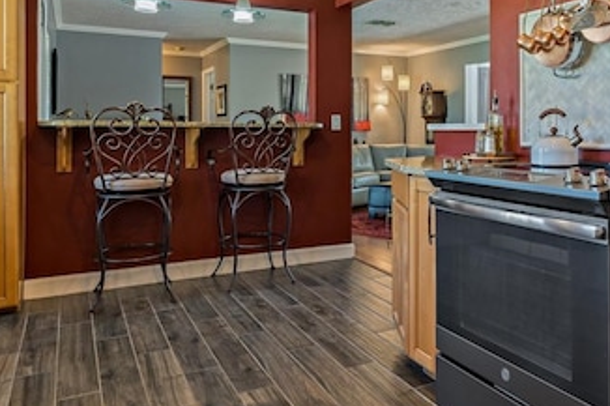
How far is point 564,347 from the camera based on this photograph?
5.20 ft

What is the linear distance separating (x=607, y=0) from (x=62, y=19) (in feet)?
23.6

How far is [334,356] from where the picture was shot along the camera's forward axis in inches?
106

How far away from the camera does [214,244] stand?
4286mm

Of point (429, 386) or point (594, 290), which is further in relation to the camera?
point (429, 386)

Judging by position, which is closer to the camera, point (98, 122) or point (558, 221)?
point (558, 221)

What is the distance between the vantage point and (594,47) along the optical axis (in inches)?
84.3

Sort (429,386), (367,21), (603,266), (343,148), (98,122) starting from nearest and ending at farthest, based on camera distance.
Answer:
(603,266), (429,386), (98,122), (343,148), (367,21)

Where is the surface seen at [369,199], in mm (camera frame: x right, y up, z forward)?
(769, 55, 6704)

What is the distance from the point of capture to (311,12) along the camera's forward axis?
4413mm

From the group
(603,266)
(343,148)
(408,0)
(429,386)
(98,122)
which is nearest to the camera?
(603,266)

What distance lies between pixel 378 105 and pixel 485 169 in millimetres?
7833

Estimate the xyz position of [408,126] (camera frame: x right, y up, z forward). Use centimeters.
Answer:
(181, 133, 975)

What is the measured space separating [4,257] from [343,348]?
1.97 meters

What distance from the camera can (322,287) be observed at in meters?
3.84

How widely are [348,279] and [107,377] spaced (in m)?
1.79

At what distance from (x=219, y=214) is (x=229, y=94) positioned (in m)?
4.62

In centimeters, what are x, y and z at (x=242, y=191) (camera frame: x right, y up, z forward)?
(-40, 9, 395)

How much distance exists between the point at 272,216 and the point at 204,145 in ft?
2.35

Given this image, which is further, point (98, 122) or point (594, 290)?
point (98, 122)

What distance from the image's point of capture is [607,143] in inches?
84.0

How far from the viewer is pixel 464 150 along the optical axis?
120 inches

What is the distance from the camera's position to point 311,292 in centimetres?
372
